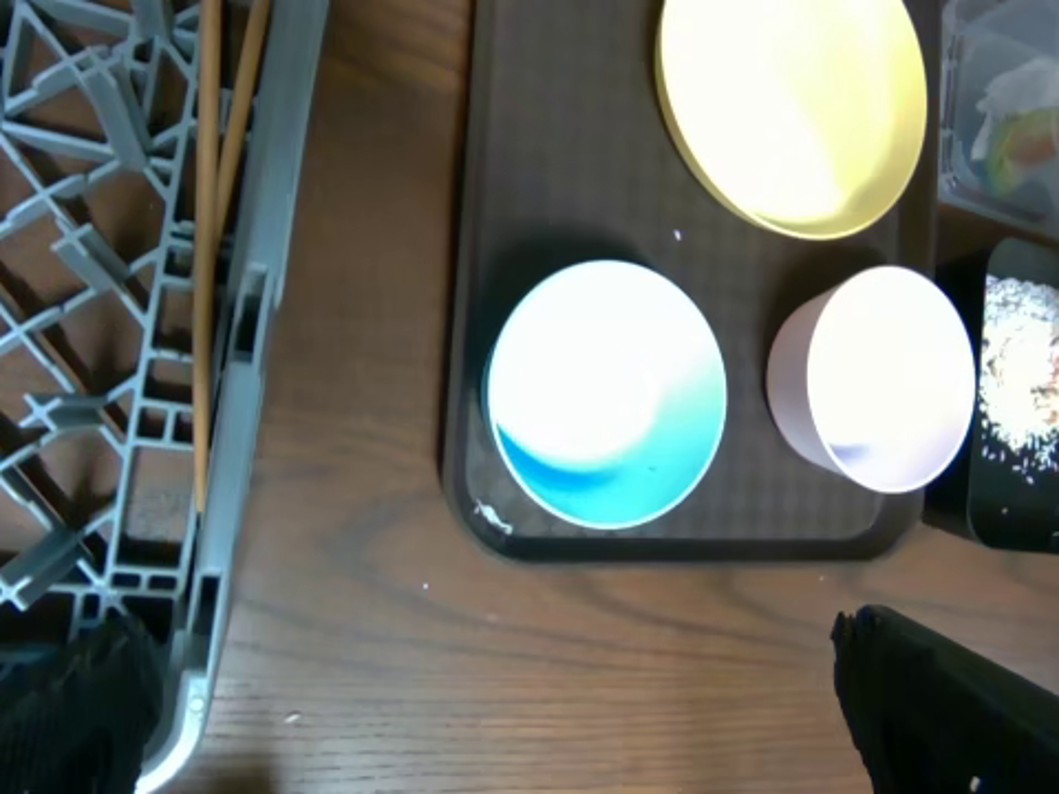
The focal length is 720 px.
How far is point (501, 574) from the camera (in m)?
0.353
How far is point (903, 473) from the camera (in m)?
0.391
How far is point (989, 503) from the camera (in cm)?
46.5
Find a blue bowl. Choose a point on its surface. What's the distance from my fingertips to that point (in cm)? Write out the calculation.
Where the fingertips would meet: pixel (479, 651), depth ~ 9.5 cm
Blue bowl: pixel (605, 371), depth ~ 36.5 cm
Ahead = object depth - fingertip depth = 36.5 - 9.5 = 27.0 cm
Right of the fingertips ~ 6.2 cm
Down from the fingertips ~ -4.7 cm
Distance = sqrt(ahead**2 + right**2 + down**2) = sqrt(27.0**2 + 6.2**2 + (-4.7)**2) = 28.1 cm
